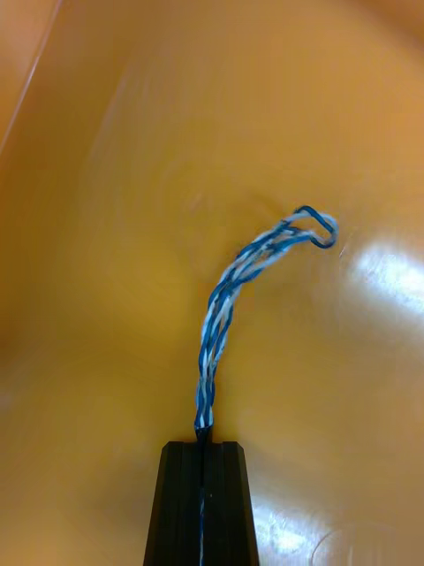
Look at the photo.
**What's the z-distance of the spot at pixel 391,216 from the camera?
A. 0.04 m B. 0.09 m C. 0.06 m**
B

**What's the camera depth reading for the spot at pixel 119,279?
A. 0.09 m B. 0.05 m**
A

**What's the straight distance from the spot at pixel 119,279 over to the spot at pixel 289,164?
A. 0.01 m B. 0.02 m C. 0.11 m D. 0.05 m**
D

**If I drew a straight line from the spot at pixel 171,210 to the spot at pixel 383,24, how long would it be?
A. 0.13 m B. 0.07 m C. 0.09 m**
B

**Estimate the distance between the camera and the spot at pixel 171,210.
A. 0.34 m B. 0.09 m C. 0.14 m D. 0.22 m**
B

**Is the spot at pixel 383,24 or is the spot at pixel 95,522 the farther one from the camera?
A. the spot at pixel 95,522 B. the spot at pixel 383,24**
A

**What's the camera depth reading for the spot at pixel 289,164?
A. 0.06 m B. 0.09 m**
B

